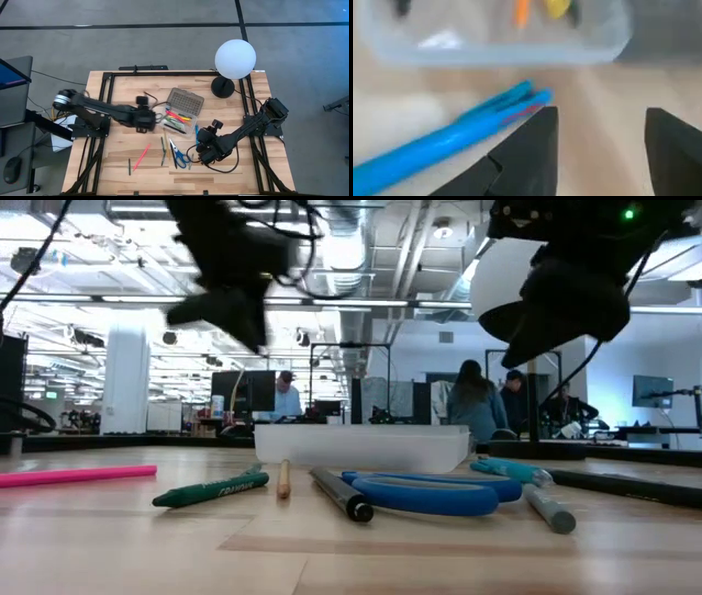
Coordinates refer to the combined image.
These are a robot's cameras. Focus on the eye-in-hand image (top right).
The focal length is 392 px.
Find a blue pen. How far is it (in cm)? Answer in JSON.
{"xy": [421, 154], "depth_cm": 17.0}
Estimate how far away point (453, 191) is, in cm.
6.1
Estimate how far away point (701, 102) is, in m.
0.29
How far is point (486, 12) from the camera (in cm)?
21.6
